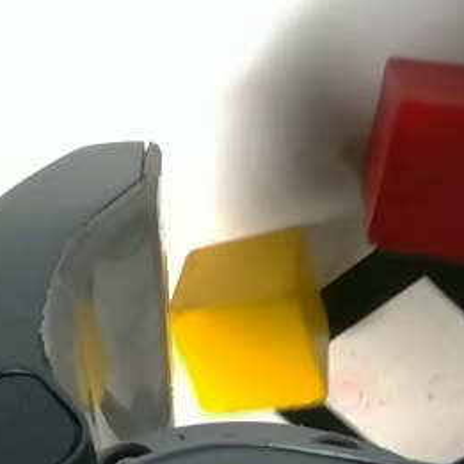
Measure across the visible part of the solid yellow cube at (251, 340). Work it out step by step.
Physical size ≈ 5.3 cm
Opposite edges: (232, 243), (265, 408)
Size in the image = √((265 - 232)² + (408 - 243)²) = 168 px
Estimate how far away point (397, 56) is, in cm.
19.6
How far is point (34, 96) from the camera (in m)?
0.227
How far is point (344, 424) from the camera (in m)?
0.262
